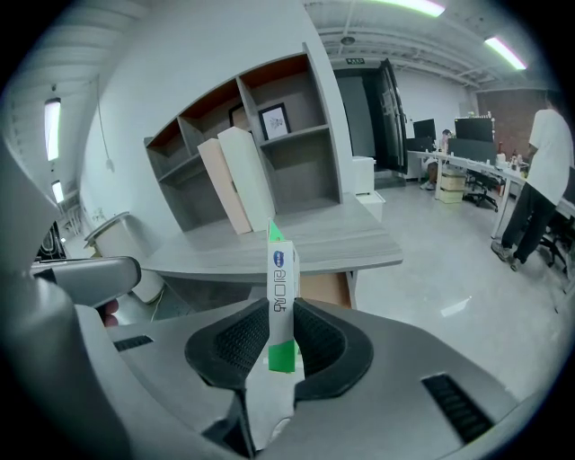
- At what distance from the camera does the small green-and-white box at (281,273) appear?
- 4.3 inches or so.
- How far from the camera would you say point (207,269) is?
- Looks like 13.5 inches.
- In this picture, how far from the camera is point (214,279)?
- Somewhere near 12.9 inches.
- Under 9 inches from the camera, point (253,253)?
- no
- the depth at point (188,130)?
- 17.4 inches from the camera.
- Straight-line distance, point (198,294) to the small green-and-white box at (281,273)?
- Best guess: 35.9 inches.
